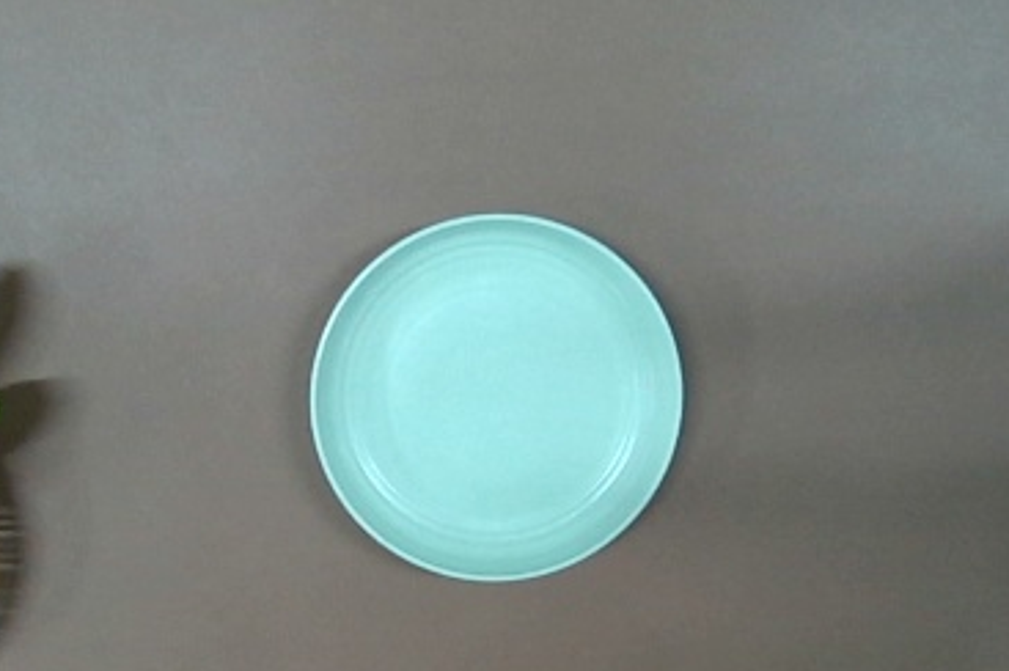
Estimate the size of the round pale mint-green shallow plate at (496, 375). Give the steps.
True size: about 19.8 cm
Opposite edges: (312, 397), (680, 397)
Apparent size = 680 - 312 = 368 px
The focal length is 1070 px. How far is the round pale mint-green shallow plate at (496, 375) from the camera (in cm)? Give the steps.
Distance = focal length * true size / apparent size = 1070 * 19.8 / 368 = 57.6 cm
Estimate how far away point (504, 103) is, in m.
0.557
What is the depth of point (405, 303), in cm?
57.6
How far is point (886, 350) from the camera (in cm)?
58.9
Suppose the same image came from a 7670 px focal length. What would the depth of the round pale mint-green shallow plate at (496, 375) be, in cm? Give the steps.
Distance = focal length * true size / apparent size = 7670 * 19.8 / 368 = 412.7 cm
